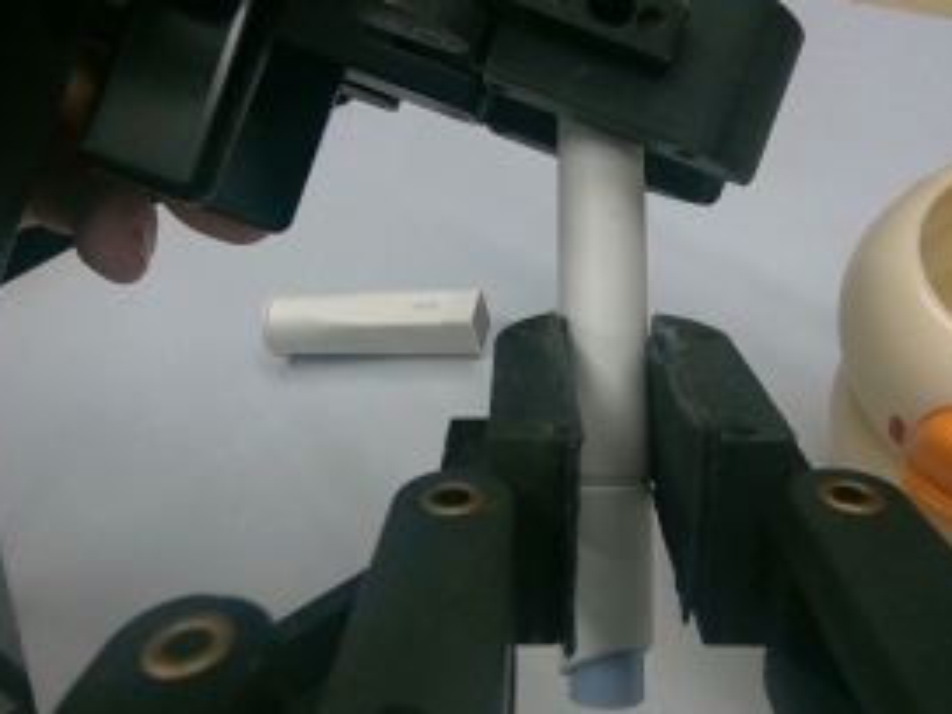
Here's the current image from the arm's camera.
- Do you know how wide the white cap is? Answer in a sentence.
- A grasp on the white cap requires a jaw opening of about 0.023 m.
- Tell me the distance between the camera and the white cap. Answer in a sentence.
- The white cap is at a depth of 0.291 m.
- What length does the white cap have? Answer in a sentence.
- Measured along its longest side, the white cap is about 0.090 m.
